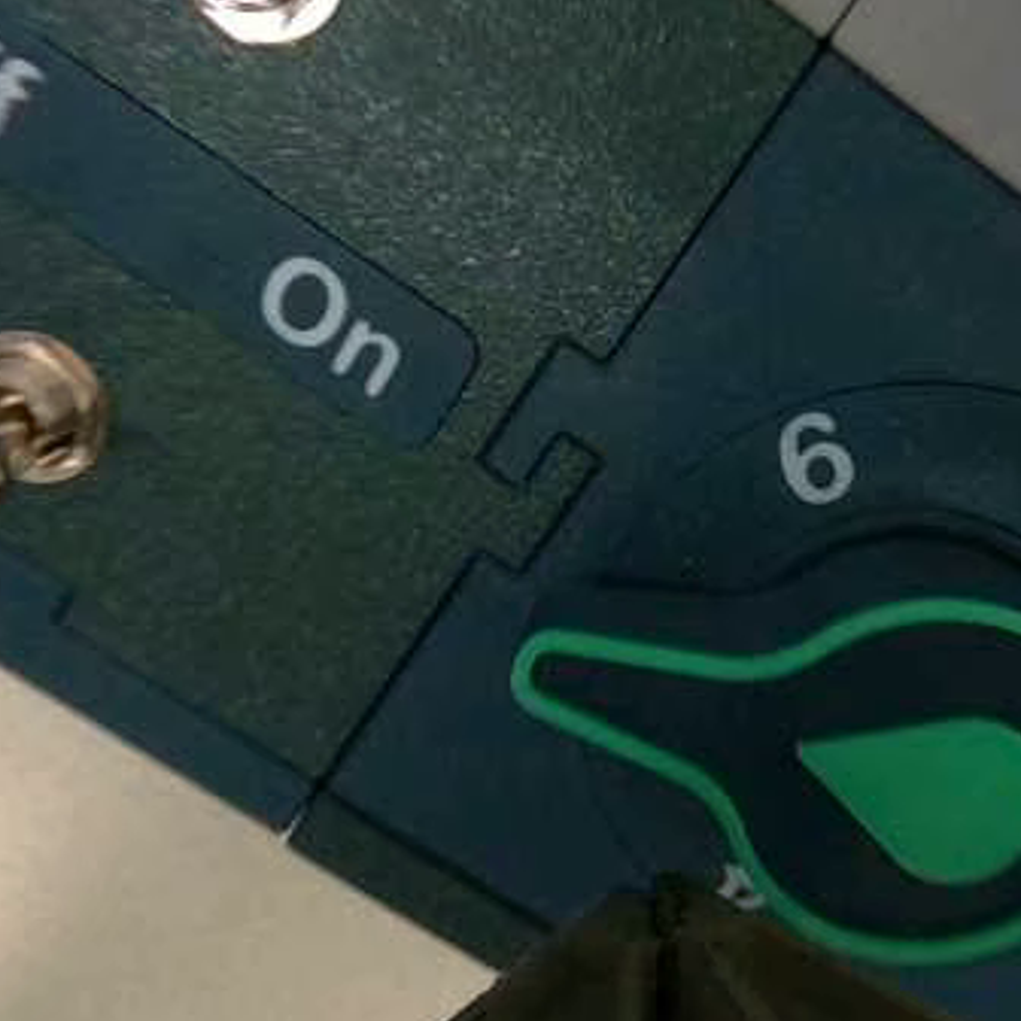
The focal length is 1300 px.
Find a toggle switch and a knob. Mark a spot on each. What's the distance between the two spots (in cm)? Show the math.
Toggle switch: pixel (28, 414), depth ≈ 13.8 cm
Knob: pixel (879, 779), depth ≈ 12.9 cm
Difference in the image plane ≈ 9.7 cm
Depth difference = 13.8 - 12.9 = 0.9 cm
Straight-line distance = √(difference in the image plane² + depth difference²) = √(9.7² + 0.9²) = 9.7 cm
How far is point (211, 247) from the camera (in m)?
0.134
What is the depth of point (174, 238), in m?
0.134
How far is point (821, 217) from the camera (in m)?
0.128
